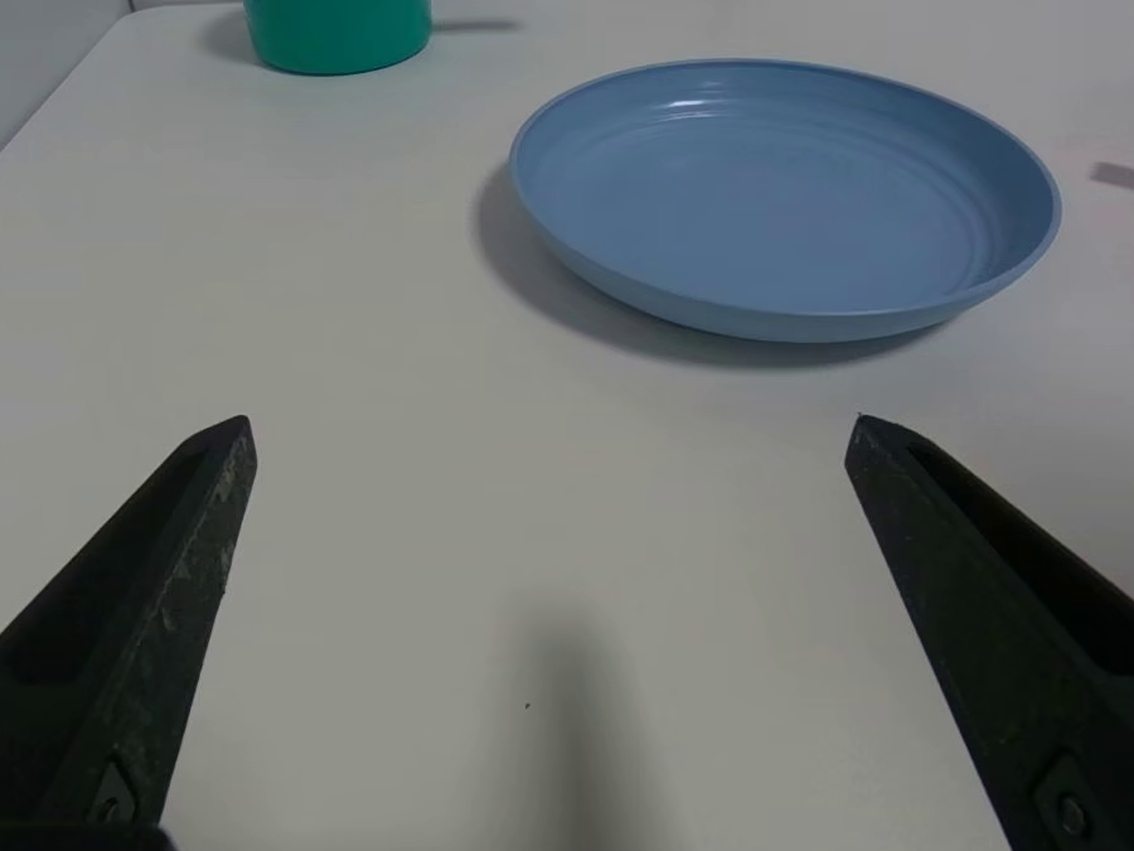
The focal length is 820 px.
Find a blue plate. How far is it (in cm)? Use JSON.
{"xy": [779, 199], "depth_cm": 32.7}
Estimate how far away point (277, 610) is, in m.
0.206
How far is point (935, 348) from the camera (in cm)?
26.9
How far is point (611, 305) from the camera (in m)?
0.290
